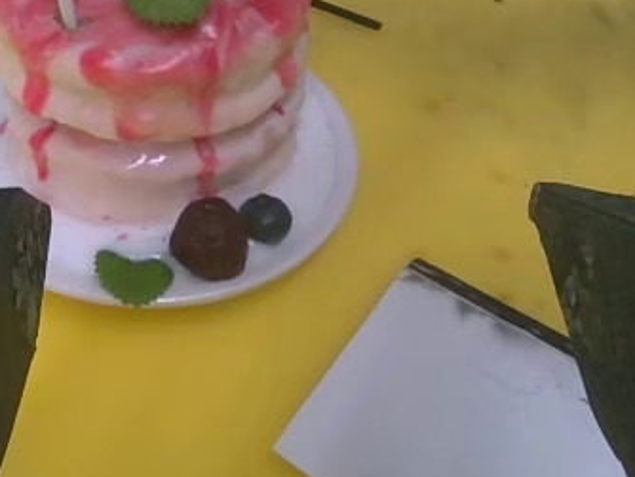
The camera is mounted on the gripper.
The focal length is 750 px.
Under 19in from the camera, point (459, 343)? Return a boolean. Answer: True
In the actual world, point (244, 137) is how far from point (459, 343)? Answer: Roughly 2.9in.
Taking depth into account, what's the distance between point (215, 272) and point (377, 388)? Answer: Roughly 1.8in.
